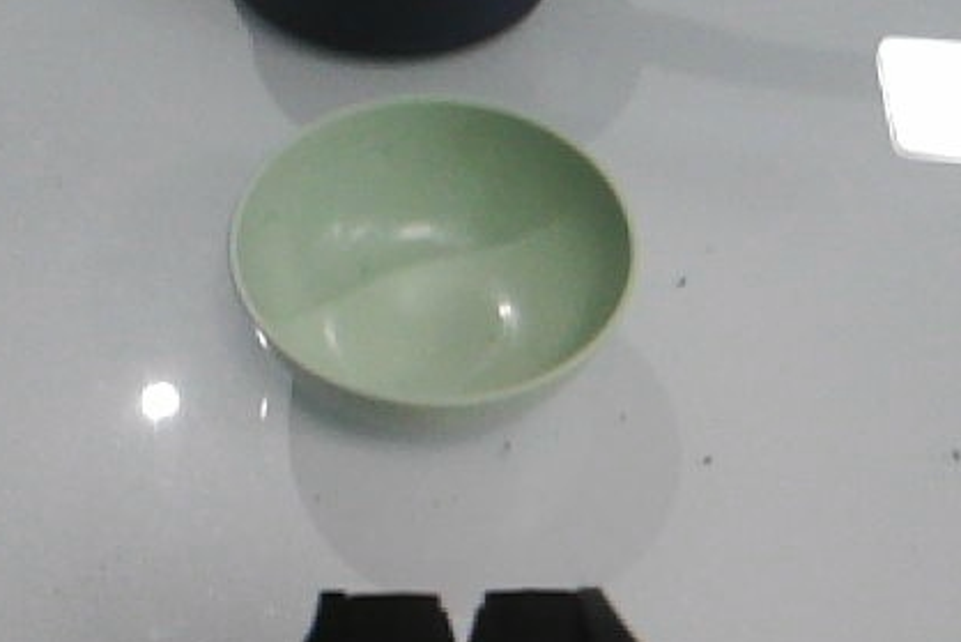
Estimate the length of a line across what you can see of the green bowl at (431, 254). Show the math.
Physical span ≈ 13.3 cm
Edge pixels: (231, 254), (631, 254)
Span in pixels = 631 - 231 = 400 px
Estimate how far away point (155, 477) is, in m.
0.378
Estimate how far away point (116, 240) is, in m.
0.436
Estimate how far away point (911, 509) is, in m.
0.371
